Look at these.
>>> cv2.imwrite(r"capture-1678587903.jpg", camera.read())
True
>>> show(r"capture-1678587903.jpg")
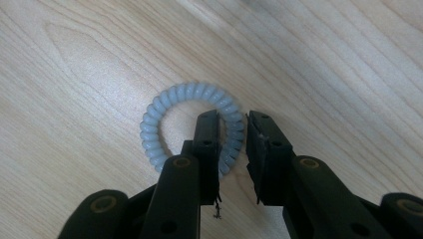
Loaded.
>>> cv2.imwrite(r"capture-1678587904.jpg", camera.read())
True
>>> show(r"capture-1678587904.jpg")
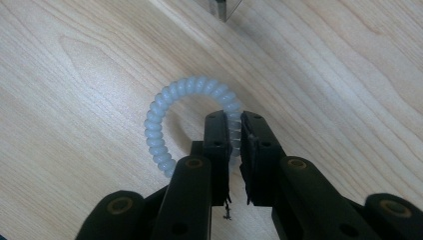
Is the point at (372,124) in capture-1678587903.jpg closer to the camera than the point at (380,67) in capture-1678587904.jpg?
yes
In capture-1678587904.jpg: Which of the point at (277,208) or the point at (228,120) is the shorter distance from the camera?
point at (277,208)
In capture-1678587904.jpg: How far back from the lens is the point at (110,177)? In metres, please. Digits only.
0.141
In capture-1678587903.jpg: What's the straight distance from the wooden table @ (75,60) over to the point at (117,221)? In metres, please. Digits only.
0.098
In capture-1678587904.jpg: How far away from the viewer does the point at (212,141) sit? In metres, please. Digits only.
0.080
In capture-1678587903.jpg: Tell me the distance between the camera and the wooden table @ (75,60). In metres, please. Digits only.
0.115
